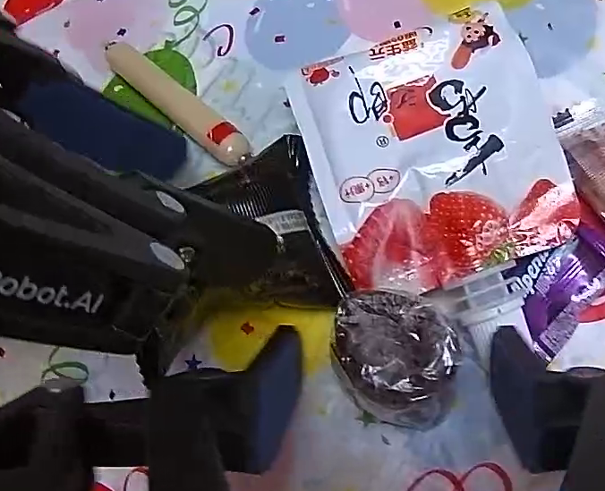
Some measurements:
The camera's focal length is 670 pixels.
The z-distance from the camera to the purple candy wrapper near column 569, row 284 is eighteen centimetres.
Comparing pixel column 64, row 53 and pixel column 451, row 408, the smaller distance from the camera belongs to pixel column 451, row 408.
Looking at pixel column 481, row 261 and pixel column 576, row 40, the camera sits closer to pixel column 481, row 261.
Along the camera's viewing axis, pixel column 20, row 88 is sixteen centimetres out.
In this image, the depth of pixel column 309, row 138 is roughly nineteen centimetres.
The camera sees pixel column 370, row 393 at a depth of seventeen centimetres.
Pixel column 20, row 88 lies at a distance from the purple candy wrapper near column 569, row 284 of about sixteen centimetres.
